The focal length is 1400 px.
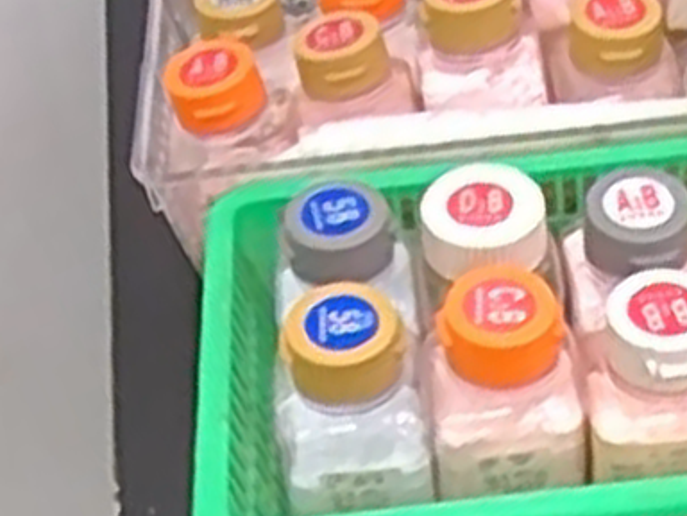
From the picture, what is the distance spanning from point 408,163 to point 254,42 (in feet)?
0.257

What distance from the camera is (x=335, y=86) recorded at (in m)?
0.453

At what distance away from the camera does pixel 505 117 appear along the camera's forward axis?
437 millimetres

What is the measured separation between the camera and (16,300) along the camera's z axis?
0.855 m

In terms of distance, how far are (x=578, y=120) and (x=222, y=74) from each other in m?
0.114

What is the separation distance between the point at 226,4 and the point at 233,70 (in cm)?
4.5

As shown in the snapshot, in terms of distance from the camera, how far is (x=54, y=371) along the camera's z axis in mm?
902

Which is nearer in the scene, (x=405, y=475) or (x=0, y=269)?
(x=405, y=475)

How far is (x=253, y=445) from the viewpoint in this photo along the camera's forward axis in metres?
0.387

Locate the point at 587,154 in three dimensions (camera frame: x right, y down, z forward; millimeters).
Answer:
(75, -31, 427)

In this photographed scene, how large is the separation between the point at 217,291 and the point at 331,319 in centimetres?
5.0

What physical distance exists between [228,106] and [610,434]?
16.1 cm

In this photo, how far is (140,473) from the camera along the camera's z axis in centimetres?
42.4

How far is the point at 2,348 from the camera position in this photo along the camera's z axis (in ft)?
2.897

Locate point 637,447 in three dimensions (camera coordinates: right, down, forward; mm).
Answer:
(75, 48, 361)

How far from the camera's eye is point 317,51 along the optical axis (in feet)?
1.467

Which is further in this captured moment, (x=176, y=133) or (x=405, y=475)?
(x=176, y=133)

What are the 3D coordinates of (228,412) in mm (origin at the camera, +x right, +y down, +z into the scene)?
(-30, 41, 375)

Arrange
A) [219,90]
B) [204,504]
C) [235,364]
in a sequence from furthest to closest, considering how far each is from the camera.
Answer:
[219,90]
[235,364]
[204,504]

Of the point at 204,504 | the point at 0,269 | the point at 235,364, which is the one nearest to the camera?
the point at 204,504

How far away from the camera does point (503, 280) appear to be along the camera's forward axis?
0.370 m

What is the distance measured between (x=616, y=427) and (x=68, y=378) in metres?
0.596

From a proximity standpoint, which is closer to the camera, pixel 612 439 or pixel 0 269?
pixel 612 439
